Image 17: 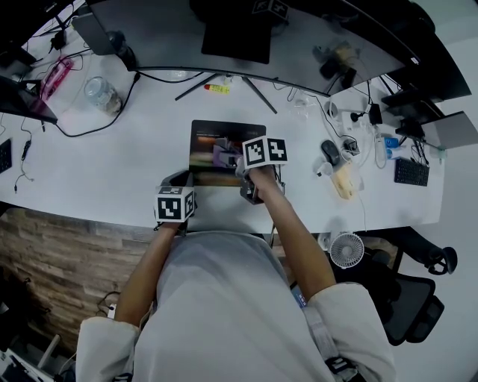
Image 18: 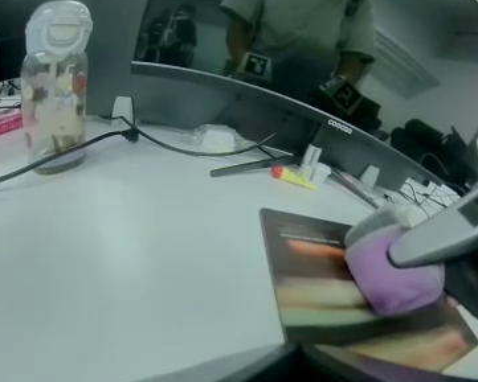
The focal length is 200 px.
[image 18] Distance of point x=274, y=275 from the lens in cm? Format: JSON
{"answer_cm": 14.0}
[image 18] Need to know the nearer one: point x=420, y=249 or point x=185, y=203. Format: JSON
{"answer": "point x=420, y=249"}
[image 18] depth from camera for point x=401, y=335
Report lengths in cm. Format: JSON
{"answer_cm": 9.5}
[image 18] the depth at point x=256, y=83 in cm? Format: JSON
{"answer_cm": 27.7}
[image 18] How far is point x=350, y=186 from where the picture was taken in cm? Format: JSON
{"answer_cm": 34.5}
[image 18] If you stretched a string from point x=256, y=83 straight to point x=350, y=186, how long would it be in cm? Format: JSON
{"answer_cm": 24.1}
